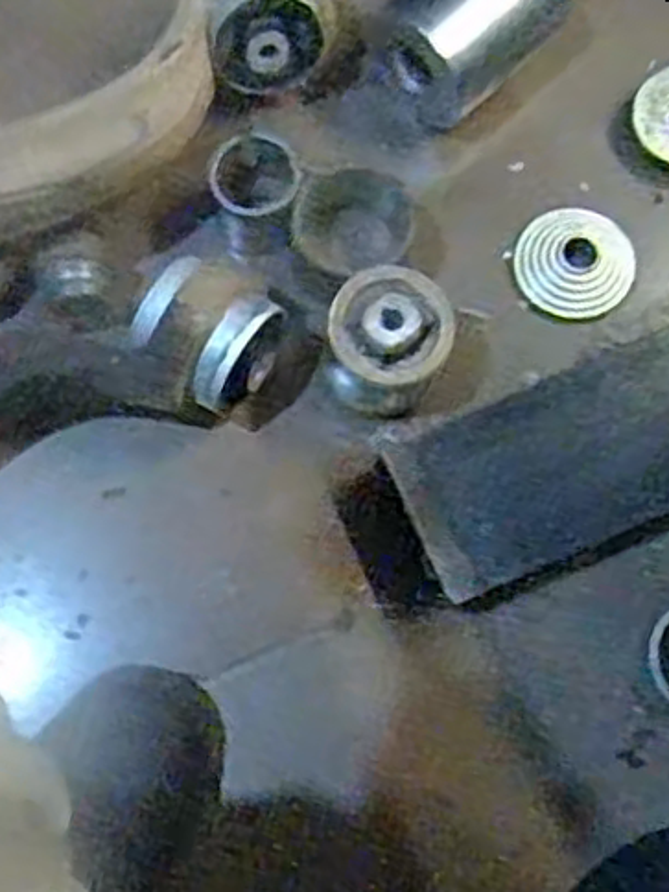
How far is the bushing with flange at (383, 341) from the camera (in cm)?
65.6
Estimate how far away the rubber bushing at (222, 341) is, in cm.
65.2
